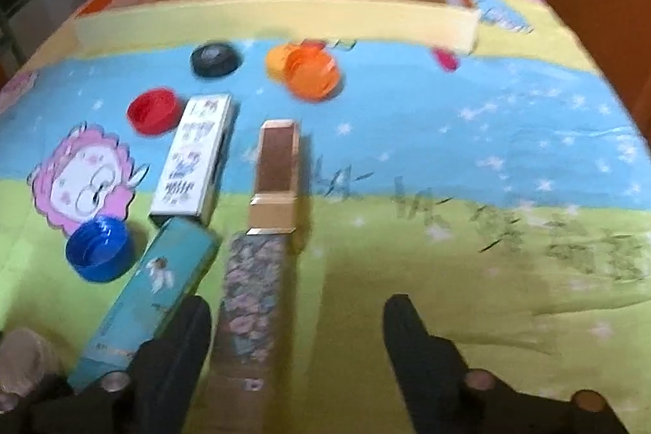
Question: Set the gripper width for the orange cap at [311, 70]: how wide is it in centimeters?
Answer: 3.2 cm.

